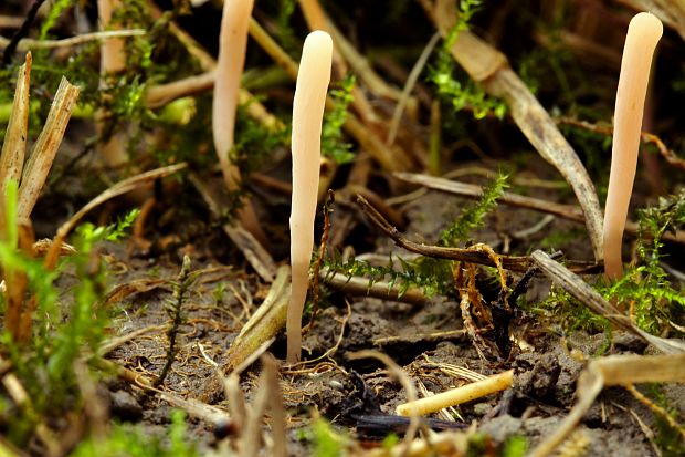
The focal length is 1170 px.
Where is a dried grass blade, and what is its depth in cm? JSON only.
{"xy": [101, 200], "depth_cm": 13.1}
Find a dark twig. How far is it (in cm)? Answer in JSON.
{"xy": [460, 252], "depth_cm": 12.8}
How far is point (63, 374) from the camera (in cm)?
10.6
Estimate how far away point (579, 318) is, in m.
0.125
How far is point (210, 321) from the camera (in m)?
0.135
